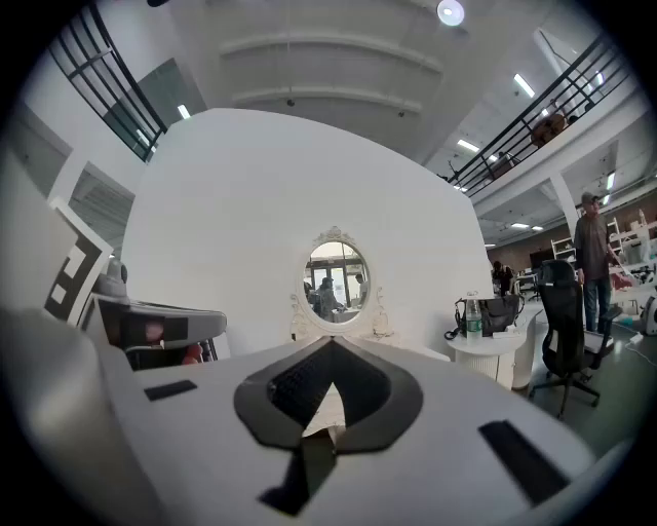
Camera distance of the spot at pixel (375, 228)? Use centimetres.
111.6 cm
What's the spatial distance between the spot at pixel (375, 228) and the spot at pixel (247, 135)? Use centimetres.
142.7 cm
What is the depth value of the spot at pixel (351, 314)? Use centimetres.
100.7 cm
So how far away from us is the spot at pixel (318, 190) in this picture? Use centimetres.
111.4 cm
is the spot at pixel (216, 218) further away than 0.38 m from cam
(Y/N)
Y
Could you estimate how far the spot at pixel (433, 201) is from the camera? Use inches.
50.3 in
